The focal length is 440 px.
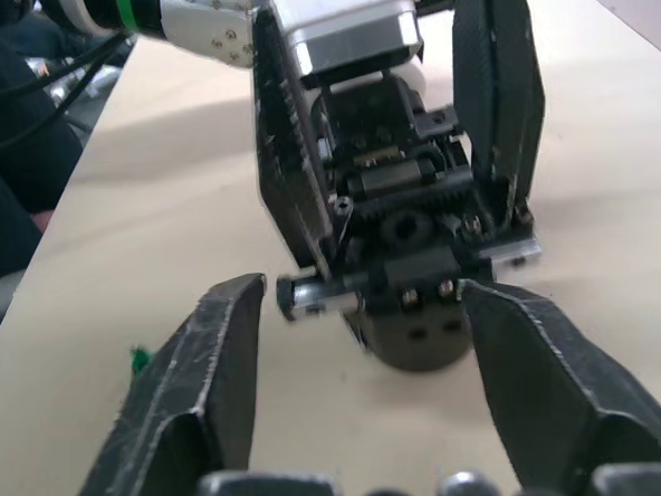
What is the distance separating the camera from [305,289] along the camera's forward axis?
0.380ft

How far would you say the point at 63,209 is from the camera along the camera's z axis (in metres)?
0.280

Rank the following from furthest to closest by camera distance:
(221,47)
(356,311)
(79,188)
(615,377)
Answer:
(79,188), (221,47), (356,311), (615,377)

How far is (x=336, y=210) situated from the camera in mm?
120

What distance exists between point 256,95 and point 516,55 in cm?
5.2

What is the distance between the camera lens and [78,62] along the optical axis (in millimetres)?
277

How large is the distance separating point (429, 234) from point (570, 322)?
0.053m

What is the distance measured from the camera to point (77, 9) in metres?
0.231

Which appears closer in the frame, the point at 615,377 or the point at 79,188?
the point at 615,377

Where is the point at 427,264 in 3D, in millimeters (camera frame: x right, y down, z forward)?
(25, 4, 114)

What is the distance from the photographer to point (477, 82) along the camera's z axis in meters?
0.091

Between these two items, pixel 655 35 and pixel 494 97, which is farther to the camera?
pixel 655 35

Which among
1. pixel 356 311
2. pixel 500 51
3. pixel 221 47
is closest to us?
pixel 500 51

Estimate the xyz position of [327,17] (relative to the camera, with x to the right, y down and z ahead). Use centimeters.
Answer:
(-0.1, -5.8, 10.7)

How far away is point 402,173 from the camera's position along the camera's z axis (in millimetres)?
124

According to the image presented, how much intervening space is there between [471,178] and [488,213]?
0.011 metres

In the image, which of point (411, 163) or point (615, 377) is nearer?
point (615, 377)

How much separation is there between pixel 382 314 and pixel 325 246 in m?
0.025

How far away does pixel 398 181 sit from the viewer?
123 mm

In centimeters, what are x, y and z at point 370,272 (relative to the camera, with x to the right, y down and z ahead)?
(1.1, 0.6, 11.7)

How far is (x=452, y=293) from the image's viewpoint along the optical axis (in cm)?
11.8

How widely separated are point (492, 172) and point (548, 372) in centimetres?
5.1
